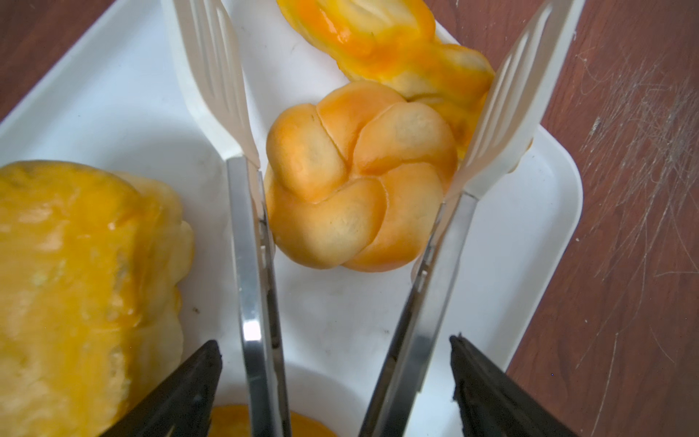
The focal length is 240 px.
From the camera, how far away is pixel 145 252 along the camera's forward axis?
0.083 metres

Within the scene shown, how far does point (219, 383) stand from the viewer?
4.84 inches

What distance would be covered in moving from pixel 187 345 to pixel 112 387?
4.7 cm

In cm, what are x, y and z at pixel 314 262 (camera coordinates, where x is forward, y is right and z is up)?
(11.1, -1.1, -2.0)

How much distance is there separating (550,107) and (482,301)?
0.133m

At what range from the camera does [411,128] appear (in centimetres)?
11.1

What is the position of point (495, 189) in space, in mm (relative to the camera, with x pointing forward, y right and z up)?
(157, 102, 15)

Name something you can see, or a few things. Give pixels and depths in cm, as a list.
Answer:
- knot roll (359, 189): 10.8 cm
- tray (113, 95): 11.5 cm
- braided stick (386, 49): 11.8 cm

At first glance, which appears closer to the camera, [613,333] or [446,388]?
[446,388]

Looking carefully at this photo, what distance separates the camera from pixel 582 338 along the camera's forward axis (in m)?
0.172

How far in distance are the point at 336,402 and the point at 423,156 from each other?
130 mm

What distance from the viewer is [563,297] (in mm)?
169

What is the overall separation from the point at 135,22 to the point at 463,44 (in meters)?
0.182

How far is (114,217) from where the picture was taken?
77 millimetres

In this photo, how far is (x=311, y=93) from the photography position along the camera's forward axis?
0.134m

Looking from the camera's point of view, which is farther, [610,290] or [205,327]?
[610,290]

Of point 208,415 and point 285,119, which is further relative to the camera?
point 285,119

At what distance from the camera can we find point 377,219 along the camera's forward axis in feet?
0.355
